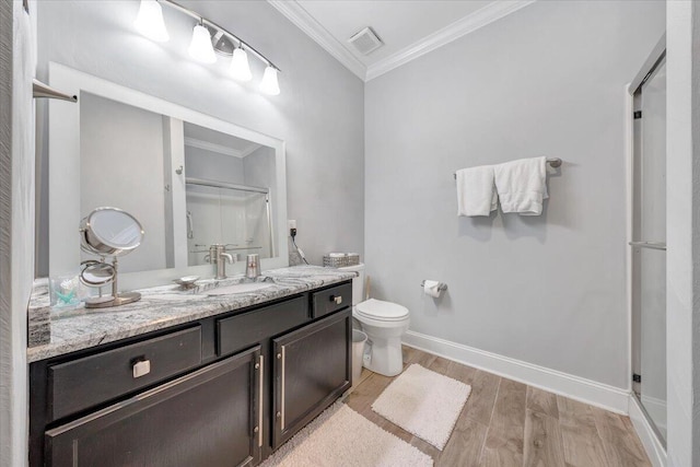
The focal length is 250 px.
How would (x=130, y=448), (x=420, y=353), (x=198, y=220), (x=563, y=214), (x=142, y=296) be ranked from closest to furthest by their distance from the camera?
(x=130, y=448)
(x=142, y=296)
(x=198, y=220)
(x=563, y=214)
(x=420, y=353)

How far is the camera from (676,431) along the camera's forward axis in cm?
62

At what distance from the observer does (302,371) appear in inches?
48.6

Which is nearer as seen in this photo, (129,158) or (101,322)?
(101,322)

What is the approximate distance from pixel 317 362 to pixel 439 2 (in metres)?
2.52

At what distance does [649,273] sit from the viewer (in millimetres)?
1306

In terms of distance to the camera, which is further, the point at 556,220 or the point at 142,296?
the point at 556,220

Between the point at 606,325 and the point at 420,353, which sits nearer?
the point at 606,325

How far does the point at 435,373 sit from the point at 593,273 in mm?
1216

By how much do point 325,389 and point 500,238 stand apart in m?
1.57

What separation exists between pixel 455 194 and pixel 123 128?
6.92 feet

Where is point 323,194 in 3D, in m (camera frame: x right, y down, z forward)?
(-0.23, -0.34, 2.14)

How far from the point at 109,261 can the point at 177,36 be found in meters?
1.18

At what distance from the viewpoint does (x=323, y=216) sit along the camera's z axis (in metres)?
2.14

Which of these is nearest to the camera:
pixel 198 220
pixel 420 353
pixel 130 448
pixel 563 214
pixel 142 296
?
pixel 130 448

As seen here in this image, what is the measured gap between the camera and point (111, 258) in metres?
1.10

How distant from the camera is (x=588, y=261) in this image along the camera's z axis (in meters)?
1.57

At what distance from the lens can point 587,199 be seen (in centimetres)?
157

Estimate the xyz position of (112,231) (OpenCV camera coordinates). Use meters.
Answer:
(-0.90, -0.01, 0.95)

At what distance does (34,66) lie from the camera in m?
0.89

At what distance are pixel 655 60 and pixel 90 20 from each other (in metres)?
2.50

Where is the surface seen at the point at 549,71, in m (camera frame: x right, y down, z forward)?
(1.33, -1.08, 1.67)

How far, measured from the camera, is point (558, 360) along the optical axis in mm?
1660
